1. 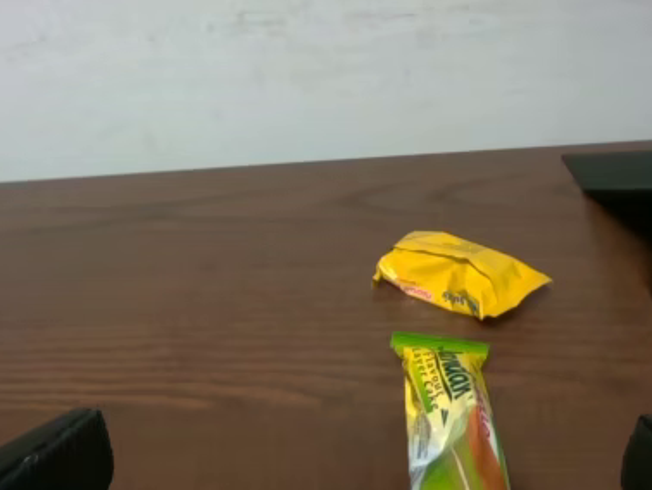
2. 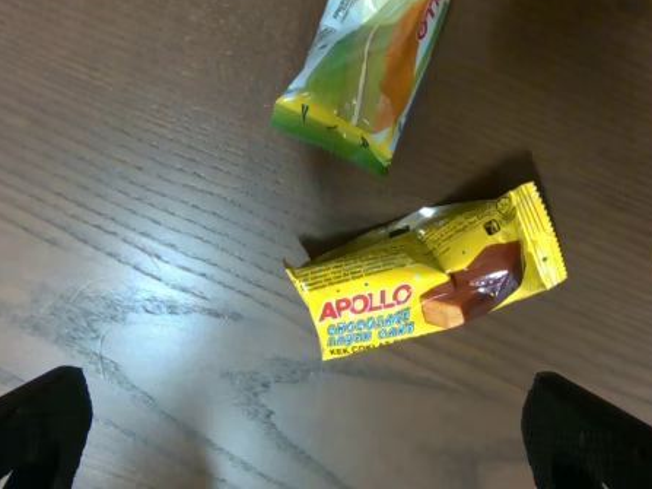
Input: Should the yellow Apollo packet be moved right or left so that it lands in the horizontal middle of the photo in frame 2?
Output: left
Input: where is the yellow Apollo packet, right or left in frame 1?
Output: right
